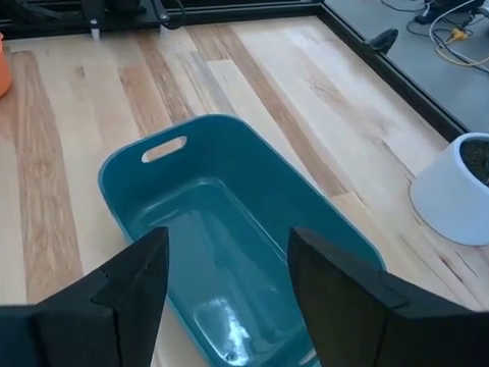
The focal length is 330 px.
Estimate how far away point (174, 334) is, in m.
0.266
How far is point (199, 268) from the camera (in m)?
0.301
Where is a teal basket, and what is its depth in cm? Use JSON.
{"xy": [220, 190], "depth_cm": 35.1}
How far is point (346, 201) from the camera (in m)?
0.374
